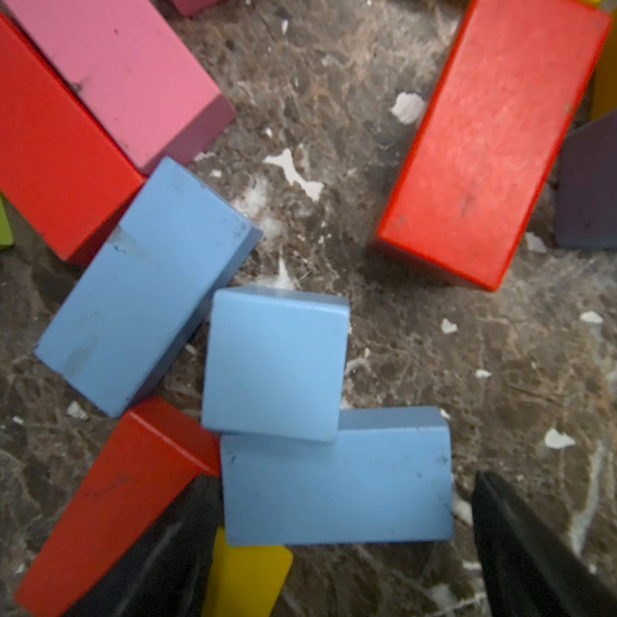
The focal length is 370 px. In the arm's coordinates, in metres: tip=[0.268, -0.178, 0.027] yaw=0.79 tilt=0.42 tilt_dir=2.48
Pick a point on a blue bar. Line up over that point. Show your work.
Blue bar: pixel (335, 507)
Where the gripper would land: (340, 487)
Offset right in the image ≈ -0.001 m
Offset up in the image ≈ -0.004 m
Image right, in the arm's axes = (cos(yaw), sin(yaw)) = (cos(0.79), sin(0.79)) = (0.704, 0.710)
Image up, in the arm's axes = (-sin(yaw), cos(yaw)) = (-0.710, 0.704)
Move = offset right × image right + offset up × image up = -0.001 × (0.704, 0.710) + (-0.004) × (-0.710, 0.704) = (0.002, -0.004) m
Goal = tip + move = (0.268, -0.178) + (0.002, -0.004) = (0.270, -0.182) m
Distance to move = √(0.002² + (-0.004)²) = 0.004 m
Lined up to begin with (within 0.02 m)? 0.004 < 0.02, so yes
